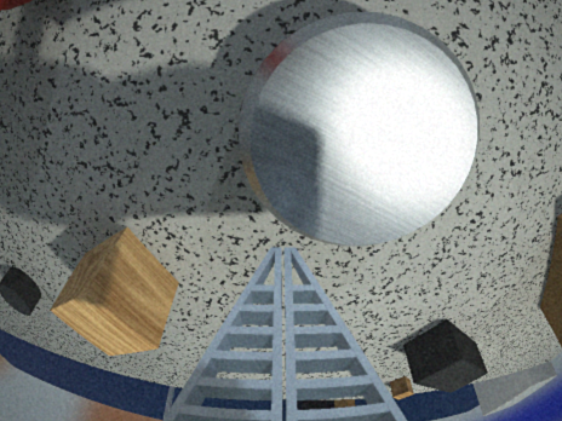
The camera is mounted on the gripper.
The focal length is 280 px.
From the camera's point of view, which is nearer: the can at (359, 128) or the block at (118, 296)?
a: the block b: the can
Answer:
b: the can
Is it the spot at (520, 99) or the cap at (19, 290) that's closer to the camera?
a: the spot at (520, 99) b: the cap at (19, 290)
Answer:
a: the spot at (520, 99)
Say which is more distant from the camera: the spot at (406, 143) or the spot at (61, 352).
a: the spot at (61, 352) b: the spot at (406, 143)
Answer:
a: the spot at (61, 352)
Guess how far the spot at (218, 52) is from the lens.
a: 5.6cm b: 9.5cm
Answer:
b: 9.5cm
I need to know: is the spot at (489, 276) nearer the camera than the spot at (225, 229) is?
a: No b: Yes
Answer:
a: No
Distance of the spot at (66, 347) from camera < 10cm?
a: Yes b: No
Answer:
b: No
